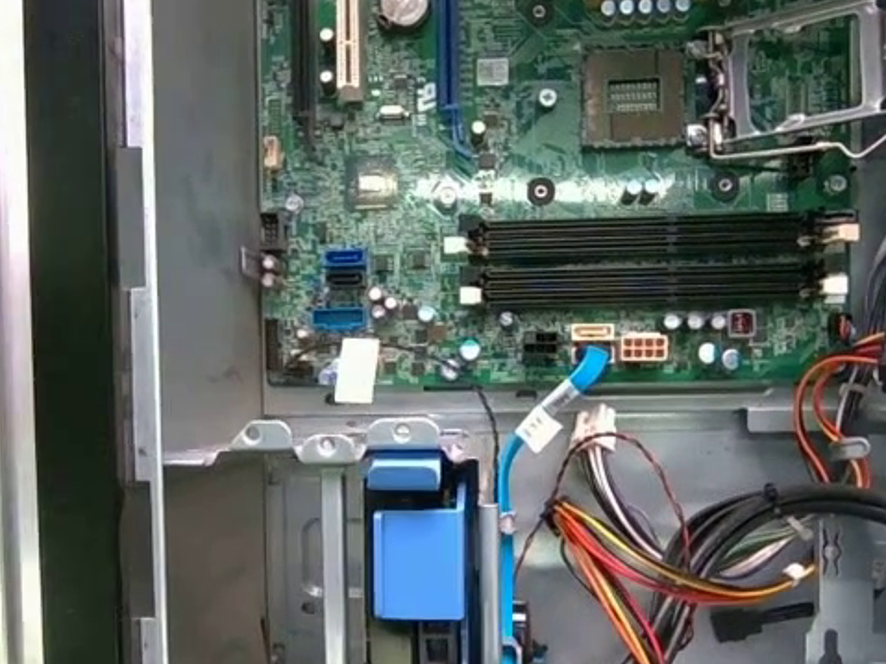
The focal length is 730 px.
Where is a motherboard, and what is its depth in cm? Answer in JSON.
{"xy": [504, 191], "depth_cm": 30.8}
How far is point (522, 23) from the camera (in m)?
0.305
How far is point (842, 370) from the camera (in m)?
0.296
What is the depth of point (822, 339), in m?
0.299
